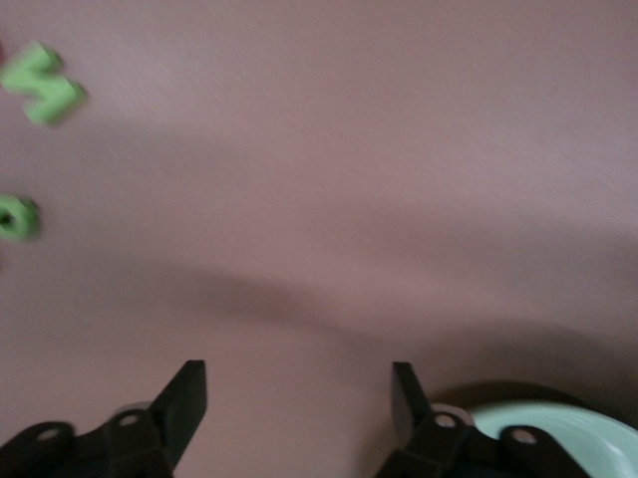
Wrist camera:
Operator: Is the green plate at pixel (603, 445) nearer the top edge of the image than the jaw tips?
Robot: no
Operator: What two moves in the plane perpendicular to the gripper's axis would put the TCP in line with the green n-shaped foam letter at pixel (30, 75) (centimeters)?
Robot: 14.7 cm to the left, 14.8 cm up
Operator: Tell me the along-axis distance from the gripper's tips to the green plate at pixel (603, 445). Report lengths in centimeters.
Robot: 7.2 cm
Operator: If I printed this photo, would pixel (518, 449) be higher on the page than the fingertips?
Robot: no
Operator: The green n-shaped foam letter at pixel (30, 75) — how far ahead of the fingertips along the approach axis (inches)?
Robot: 2.2 in
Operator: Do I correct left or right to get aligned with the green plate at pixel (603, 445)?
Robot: right
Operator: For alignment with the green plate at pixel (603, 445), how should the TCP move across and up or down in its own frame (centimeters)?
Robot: 18.8 cm to the right, 7.2 cm down
